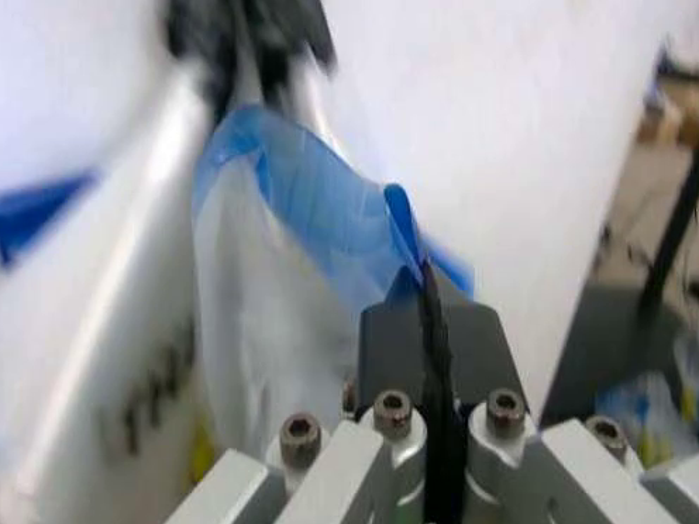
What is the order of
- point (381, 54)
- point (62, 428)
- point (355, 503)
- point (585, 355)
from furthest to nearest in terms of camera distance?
point (585, 355) → point (381, 54) → point (62, 428) → point (355, 503)

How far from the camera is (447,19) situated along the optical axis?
343mm

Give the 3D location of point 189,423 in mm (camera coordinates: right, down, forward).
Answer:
(-98, 75, 283)

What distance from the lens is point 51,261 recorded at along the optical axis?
0.712 ft

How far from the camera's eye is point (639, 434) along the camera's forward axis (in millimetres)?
783

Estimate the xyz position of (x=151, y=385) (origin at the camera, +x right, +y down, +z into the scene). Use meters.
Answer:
(-0.102, 0.048, 0.239)

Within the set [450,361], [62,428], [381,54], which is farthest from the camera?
[381,54]

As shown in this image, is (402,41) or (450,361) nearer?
(450,361)

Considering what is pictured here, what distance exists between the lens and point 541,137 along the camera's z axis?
449 mm

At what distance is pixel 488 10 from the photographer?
35.9 centimetres

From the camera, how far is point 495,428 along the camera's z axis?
80 millimetres

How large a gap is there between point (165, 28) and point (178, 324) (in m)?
0.115

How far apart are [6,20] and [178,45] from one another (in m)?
0.071

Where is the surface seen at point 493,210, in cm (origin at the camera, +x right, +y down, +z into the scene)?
(14.5, -3.8, 44.8)

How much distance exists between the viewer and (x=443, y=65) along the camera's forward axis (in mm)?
355

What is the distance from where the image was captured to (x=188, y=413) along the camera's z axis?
27.8 centimetres

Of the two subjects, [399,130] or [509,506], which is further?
[399,130]

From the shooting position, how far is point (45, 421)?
7.78 inches

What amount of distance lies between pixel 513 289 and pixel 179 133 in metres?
0.403

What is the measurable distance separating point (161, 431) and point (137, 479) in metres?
0.021

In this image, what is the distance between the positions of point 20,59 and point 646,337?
1281 millimetres

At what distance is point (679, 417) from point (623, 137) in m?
0.512

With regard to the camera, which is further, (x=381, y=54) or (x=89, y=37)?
(x=381, y=54)
